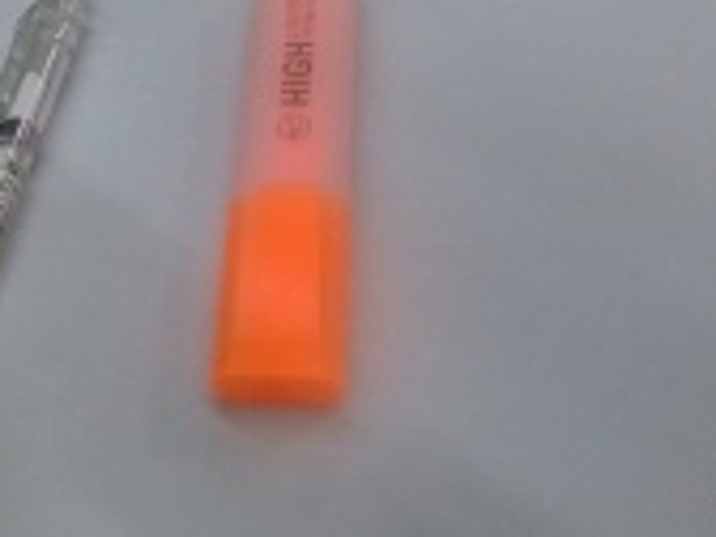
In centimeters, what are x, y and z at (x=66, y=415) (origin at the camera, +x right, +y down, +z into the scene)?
(-5.5, 2.8, 16.8)

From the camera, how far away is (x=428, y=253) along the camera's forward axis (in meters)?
0.189

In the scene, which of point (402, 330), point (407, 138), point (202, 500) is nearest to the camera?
point (202, 500)

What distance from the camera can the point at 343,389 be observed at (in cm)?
17.1

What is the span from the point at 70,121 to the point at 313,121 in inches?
2.42

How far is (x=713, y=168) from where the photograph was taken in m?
0.201

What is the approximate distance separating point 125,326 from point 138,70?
0.238 ft

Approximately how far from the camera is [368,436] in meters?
0.166

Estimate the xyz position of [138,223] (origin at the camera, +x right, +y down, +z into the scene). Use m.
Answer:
(-0.047, -0.010, 0.193)

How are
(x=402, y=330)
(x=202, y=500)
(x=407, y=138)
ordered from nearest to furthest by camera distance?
(x=202, y=500) < (x=402, y=330) < (x=407, y=138)

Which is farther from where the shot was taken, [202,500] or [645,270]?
[645,270]

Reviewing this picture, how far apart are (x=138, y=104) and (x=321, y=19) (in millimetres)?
47

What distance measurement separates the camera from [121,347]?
6.93 inches

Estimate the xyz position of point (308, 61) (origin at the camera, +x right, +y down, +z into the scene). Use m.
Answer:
(-0.011, -0.044, 0.199)

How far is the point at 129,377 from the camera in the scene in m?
0.172

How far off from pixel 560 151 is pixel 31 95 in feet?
0.385

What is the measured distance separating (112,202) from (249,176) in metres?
0.034

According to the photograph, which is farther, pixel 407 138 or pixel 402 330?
pixel 407 138

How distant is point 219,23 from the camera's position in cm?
22.9

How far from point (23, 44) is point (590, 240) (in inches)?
5.38

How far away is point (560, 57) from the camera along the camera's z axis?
8.67 inches

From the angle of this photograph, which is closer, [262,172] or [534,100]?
[262,172]

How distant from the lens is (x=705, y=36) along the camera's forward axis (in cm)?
22.3
